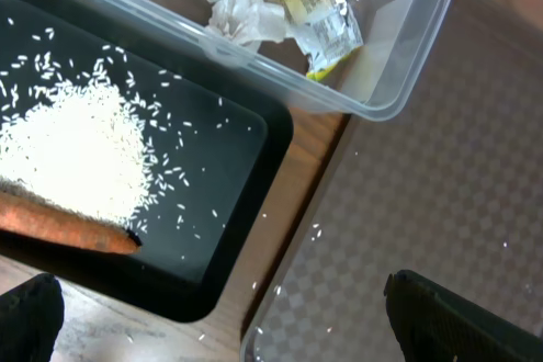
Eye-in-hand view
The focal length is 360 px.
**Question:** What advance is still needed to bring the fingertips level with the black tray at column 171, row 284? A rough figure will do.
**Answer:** 6 in

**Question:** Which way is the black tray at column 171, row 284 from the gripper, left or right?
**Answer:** left

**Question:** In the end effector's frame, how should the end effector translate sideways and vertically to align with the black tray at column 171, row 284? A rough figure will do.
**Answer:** 2 in left; 6 in down

